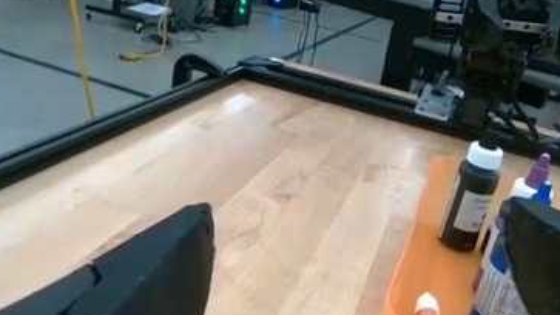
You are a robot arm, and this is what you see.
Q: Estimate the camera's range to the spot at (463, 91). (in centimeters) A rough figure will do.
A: 69 centimeters
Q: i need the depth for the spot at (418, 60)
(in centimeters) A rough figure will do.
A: 111 centimeters
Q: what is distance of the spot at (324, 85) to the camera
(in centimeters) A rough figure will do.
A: 80 centimeters
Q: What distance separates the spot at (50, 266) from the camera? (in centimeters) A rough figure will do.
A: 35 centimeters
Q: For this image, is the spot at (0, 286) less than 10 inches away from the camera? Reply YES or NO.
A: NO
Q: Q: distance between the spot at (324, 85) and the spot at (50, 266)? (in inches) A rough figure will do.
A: 21 inches
